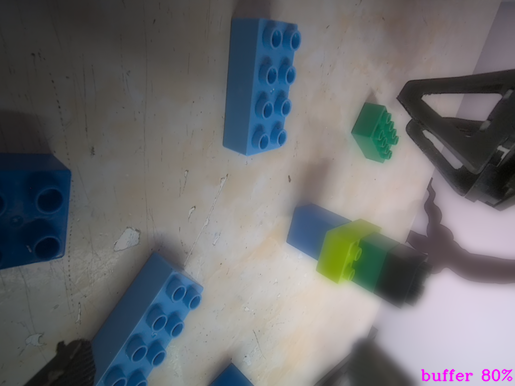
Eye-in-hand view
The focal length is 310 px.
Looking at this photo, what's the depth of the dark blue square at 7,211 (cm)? about 9.2 centimetres
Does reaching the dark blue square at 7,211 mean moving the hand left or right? left
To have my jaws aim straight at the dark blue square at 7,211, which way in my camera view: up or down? up
